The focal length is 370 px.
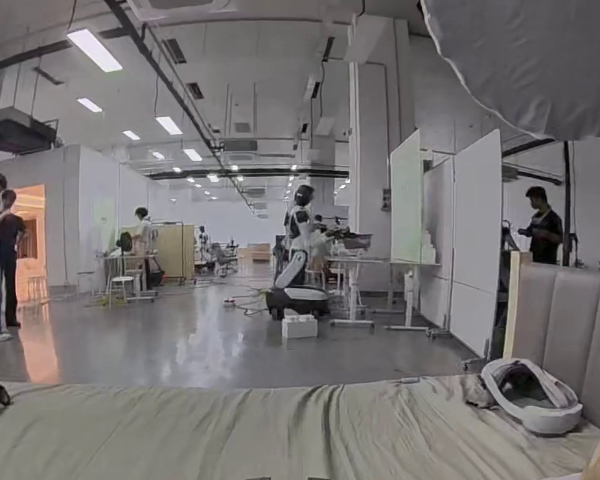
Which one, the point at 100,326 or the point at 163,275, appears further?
the point at 163,275

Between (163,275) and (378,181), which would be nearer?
(378,181)

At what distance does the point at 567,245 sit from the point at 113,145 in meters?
8.118

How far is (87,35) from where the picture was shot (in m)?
3.506

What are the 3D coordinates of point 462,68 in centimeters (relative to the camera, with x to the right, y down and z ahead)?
(50.3, -56.8, 104.5)

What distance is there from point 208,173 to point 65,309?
3708mm

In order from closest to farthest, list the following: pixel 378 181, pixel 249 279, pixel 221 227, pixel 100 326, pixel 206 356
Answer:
pixel 206 356
pixel 100 326
pixel 378 181
pixel 249 279
pixel 221 227

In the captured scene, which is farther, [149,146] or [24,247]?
[149,146]

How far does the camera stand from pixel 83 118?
669.6 cm

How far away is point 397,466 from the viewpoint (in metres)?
0.537

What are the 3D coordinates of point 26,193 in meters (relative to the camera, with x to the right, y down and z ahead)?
(-5.436, -1.274, 6.182)

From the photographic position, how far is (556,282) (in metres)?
0.821

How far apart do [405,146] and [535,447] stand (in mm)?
4007

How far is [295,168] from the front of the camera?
7274 millimetres

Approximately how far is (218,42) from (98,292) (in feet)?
16.662

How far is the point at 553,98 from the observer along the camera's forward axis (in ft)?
3.122

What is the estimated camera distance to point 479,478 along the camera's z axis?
0.481m

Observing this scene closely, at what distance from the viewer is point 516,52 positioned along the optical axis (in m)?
0.926

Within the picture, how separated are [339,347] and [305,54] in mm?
5574

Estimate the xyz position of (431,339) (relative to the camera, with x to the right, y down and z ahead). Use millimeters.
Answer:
(1310, 928, 3394)

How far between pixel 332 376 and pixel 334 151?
5758 millimetres

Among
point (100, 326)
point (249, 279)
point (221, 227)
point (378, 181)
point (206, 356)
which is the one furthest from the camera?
point (221, 227)

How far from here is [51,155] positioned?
20.578 feet
